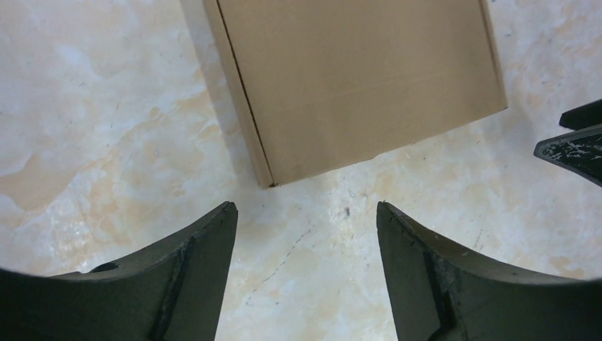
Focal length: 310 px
So how far away from us is pixel (x=62, y=250) in this picture?

18.2 cm

Determine whether pixel (x=233, y=227) is located at a distance greater than 10 cm from the camera.

yes

If I'm looking through this camera, how far away is pixel (x=144, y=39)?

19.3 cm

depth from camera for pixel (x=206, y=322)

10.5 cm

Tell me how far it is between pixel (x=14, y=172) and pixel (x=233, y=227).

14.0 cm

Estimate how far from the lens pixel (x=70, y=20) is.

18.2 cm

Judge whether pixel (x=238, y=112) lies more than 46 cm away from the camera.

no

